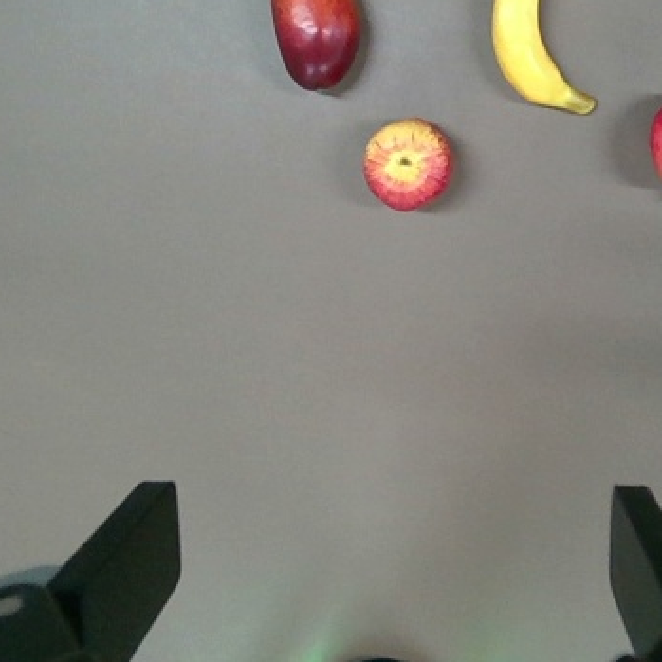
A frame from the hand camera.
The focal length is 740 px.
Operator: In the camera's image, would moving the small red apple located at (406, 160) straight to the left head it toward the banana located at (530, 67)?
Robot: no
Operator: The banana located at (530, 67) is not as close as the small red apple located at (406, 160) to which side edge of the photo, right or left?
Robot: left
